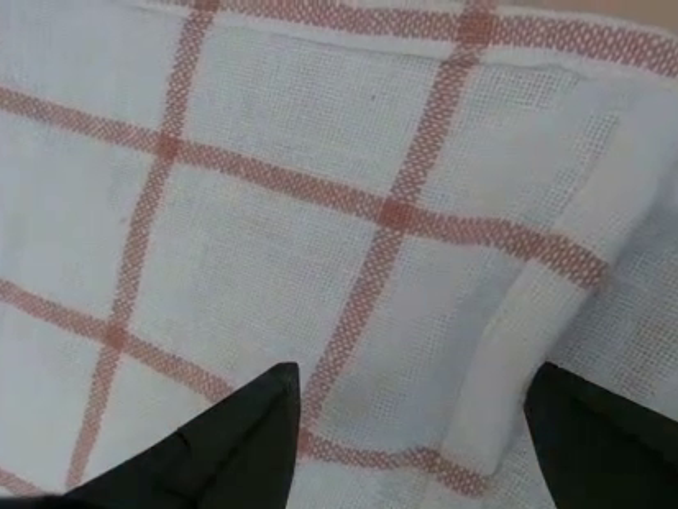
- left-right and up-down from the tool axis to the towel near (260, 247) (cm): 3.9 to the left, 2.0 up
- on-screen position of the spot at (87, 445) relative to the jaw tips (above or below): below
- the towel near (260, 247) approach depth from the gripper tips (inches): 1.4
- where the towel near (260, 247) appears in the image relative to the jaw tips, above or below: above
